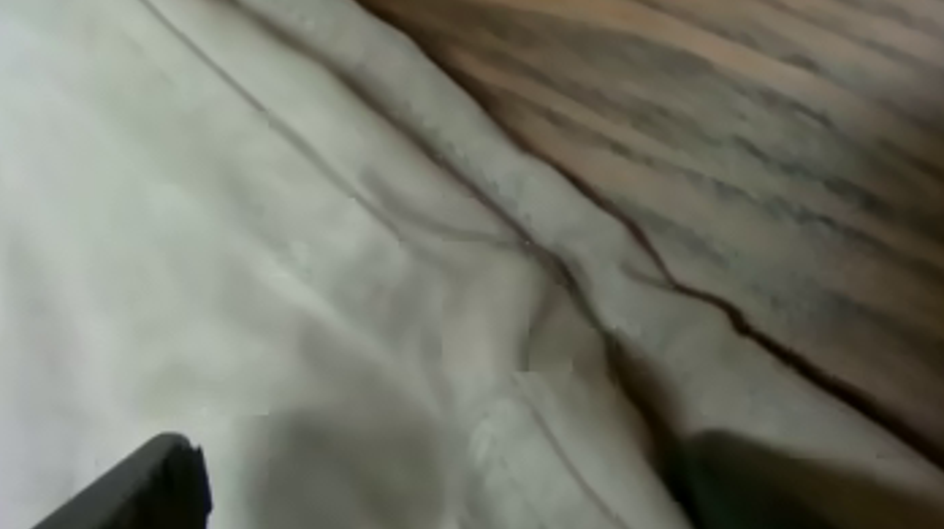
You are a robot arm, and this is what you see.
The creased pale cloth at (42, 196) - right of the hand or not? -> no
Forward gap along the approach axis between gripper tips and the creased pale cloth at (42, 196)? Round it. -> about 6 cm
